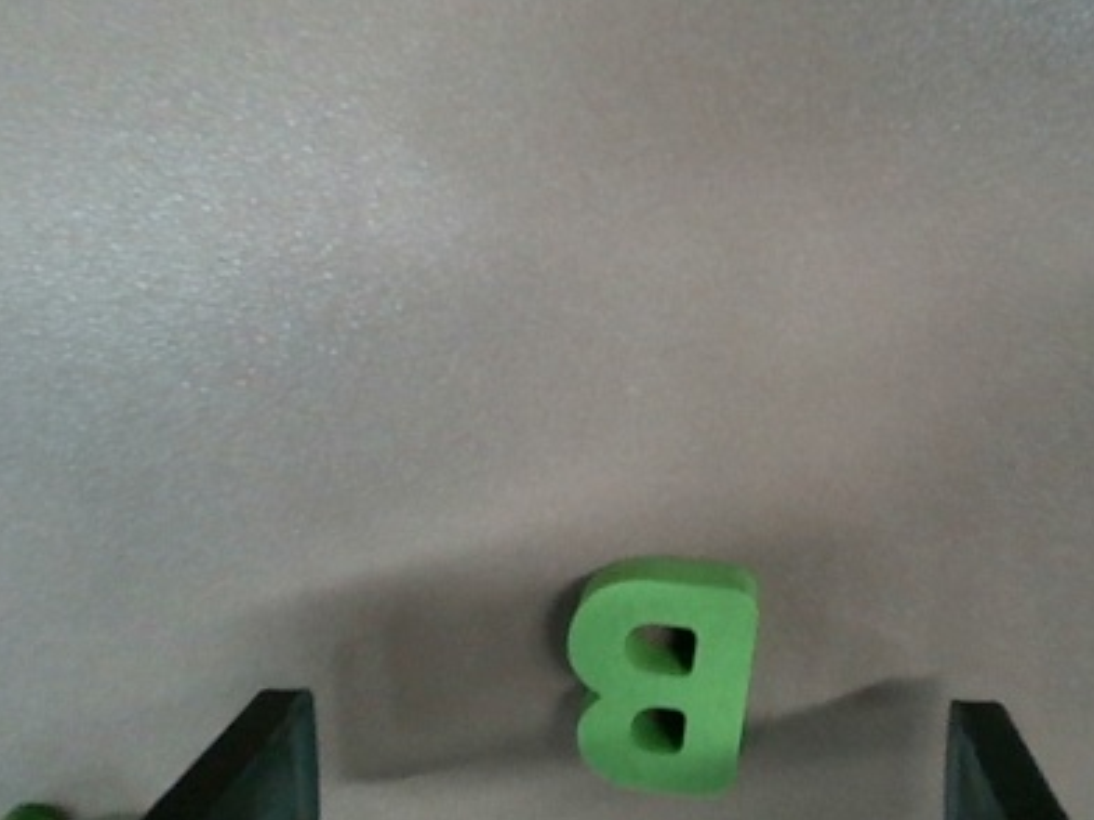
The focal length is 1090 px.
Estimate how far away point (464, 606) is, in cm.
15.3
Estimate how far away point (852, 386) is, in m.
0.147
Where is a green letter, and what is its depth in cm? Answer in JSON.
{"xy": [665, 626], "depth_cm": 15.2}
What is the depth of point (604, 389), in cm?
14.7
